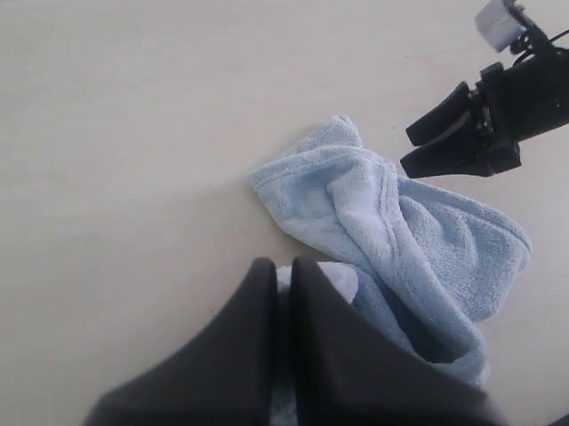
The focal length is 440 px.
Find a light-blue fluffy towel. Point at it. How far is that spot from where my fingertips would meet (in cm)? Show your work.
Where the fingertips would meet: pixel (288, 309), depth ≈ 12.0 cm
Light-blue fluffy towel: pixel (457, 250), depth ≈ 42.2 cm
Forward = object depth - fingertip depth = 42.2 - 12.0 = 30.2 cm
Right of the fingertips ≈ 16.6 cm
Down from the fingertips ≈ 2.3 cm
Distance = √(forward² + right² + down²) = √(30.2² + 16.6² + 2.3²) = 34.5 cm
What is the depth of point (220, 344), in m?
0.07
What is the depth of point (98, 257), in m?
0.42
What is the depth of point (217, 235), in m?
0.45
